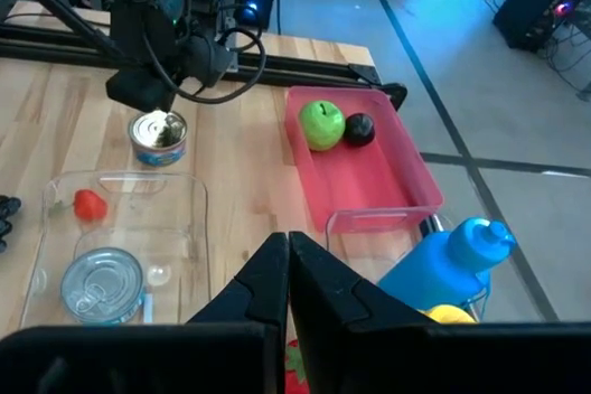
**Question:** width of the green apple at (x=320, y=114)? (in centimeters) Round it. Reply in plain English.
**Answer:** Edge to edge, the green apple at (x=320, y=114) spans 7cm.

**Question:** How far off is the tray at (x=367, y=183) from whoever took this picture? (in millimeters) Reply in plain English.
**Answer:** The tray at (x=367, y=183) sits 606mm from the camera.

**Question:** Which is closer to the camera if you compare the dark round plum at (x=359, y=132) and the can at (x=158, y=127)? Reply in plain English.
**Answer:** Between the dark round plum at (x=359, y=132) and the can at (x=158, y=127), the one that comes first in depth is the can.

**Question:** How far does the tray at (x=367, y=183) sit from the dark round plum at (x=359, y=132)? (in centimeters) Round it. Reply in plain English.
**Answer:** Measured point to point, the dark round plum at (x=359, y=132) and the tray at (x=367, y=183) are 9cm apart.

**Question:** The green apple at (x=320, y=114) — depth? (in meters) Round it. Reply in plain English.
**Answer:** The green apple at (x=320, y=114) appears at a camera distance of 0.58m.

